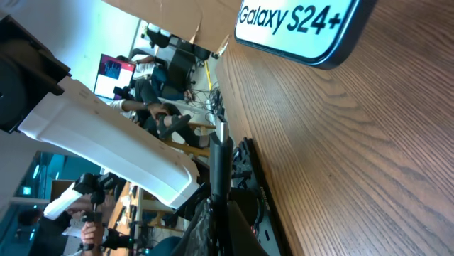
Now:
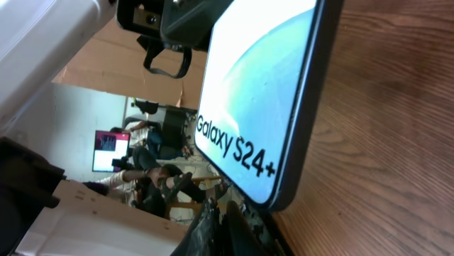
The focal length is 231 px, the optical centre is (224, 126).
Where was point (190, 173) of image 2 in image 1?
[189, 116]
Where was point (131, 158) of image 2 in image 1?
[133, 89]
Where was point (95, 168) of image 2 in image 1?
[96, 92]
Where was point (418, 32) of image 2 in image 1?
out of view
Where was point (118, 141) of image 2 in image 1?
[122, 70]
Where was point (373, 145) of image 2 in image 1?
[386, 116]
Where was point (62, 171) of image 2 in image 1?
[68, 68]
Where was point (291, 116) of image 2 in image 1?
moved
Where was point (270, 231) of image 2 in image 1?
[257, 178]
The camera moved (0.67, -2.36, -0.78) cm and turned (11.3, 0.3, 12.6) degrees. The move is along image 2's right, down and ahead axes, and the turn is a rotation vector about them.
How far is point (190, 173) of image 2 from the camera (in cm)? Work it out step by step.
Match in image 1: (189, 116)
Lens distortion: small
Without the rotation = (189, 116) rotated by (-11.3, -0.3, -12.6) degrees = (191, 170)
Disparity in y = 170 - 173 = -3 px, too small to triangulate
Depth by eye ≈ 156.0 cm
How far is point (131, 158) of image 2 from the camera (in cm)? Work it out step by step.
Match in image 1: (133, 89)
Lens distortion: small
Without the rotation = (133, 89) rotated by (-11.3, -0.3, -12.6) degrees = (131, 155)
Disparity in y = 155 - 158 = -3 px, too small to triangulate
Depth by eye ≈ 213.5 cm
